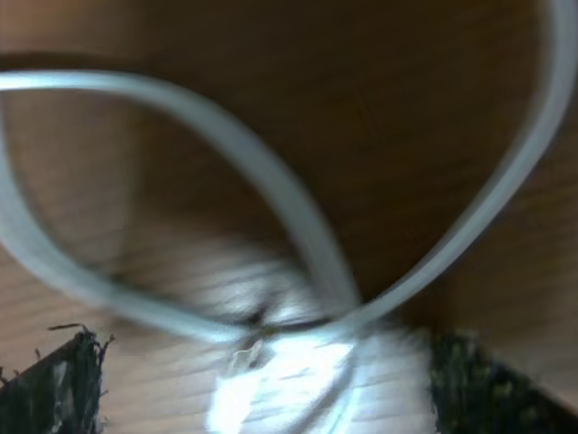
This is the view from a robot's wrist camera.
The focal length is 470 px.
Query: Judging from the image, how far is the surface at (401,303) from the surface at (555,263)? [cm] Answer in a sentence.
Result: From the surface at (401,303) to the surface at (555,263) it is 3 cm.
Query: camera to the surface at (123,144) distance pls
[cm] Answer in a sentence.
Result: The depth of the surface at (123,144) is 9 cm.
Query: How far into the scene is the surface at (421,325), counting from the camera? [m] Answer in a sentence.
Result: Seen from the camera, the surface at (421,325) lies at a depth of 0.10 m.
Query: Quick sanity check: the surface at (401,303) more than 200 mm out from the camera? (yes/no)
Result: no
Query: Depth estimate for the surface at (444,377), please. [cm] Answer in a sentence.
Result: The range from the camera to the surface at (444,377) is 9 cm.
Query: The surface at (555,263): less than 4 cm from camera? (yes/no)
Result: no
